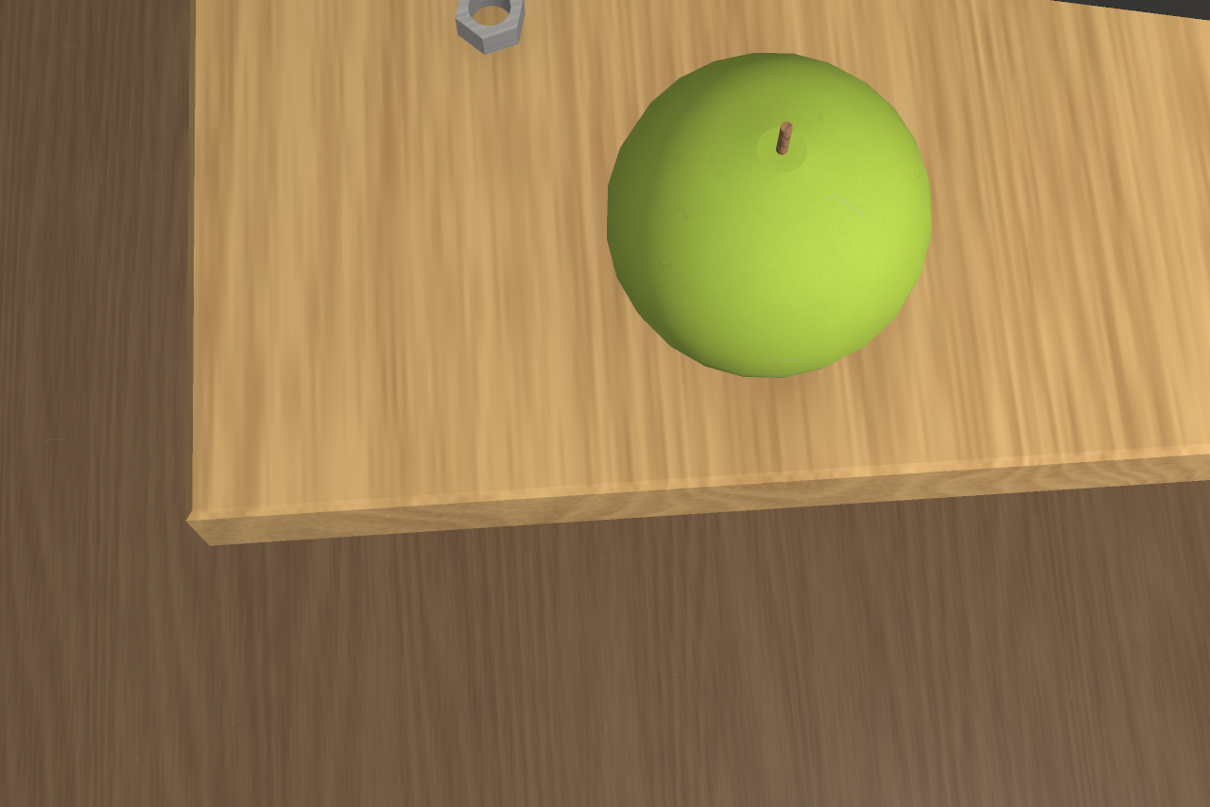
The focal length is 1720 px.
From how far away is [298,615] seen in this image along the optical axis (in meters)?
1.197

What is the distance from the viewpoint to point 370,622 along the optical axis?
47.07 inches

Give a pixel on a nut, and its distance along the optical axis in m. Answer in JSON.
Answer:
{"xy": [490, 34], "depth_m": 0.436}

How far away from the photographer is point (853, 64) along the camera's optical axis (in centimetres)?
44.3

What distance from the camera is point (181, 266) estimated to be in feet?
4.193

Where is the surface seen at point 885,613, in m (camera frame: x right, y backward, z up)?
(0.195, -1.197, -0.146)

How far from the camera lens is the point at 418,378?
417mm

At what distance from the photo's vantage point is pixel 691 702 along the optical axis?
1.178m

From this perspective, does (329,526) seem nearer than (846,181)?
No

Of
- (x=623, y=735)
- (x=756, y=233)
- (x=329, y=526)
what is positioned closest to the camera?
(x=756, y=233)

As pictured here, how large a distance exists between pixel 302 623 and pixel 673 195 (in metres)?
0.883

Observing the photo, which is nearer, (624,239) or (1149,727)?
(624,239)

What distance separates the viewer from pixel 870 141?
14.41 inches

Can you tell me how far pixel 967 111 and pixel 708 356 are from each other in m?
0.110

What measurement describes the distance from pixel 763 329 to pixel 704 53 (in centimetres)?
10.7

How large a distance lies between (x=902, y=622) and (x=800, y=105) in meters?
0.873

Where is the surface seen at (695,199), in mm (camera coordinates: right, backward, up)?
(19, -362, 43)

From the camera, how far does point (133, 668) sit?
1186 mm
